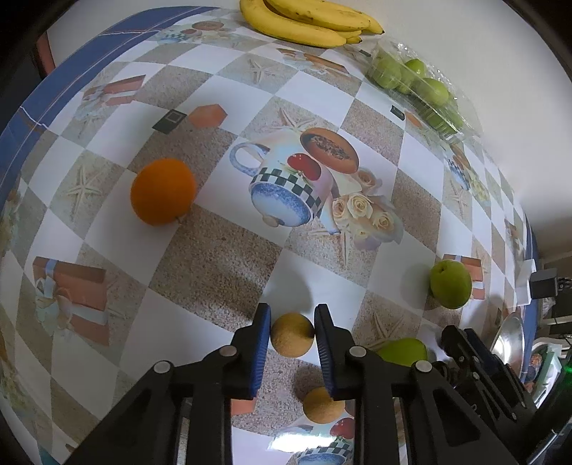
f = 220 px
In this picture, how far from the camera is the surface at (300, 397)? Roughly 12.1 cm.
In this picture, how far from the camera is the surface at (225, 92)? Roughly 14.9 cm.
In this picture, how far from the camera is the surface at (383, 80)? Roughly 20.0 cm.
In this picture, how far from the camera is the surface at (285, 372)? Roughly 12.3 cm.
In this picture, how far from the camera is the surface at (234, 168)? Roughly 14.0 cm.
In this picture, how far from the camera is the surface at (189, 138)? Roughly 13.5 cm.
